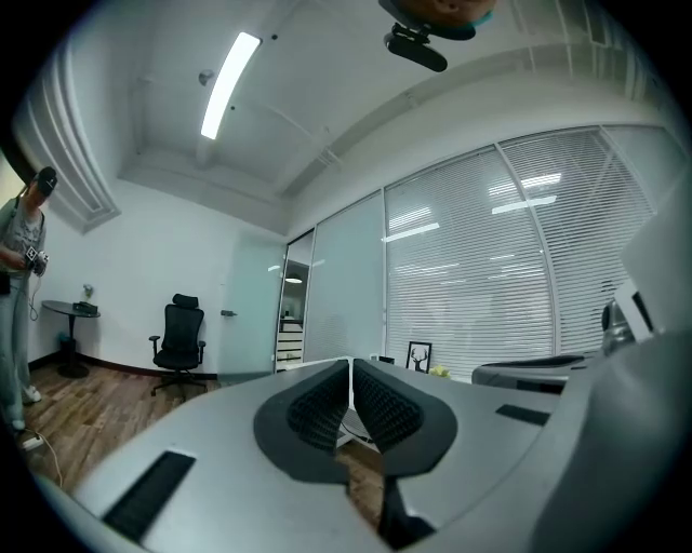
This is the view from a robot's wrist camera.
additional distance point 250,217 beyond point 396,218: 1.15 m
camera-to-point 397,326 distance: 1.14 m
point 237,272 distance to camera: 2.21 m
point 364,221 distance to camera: 1.58 m
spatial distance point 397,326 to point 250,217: 2.82 m
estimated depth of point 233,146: 1.84 m
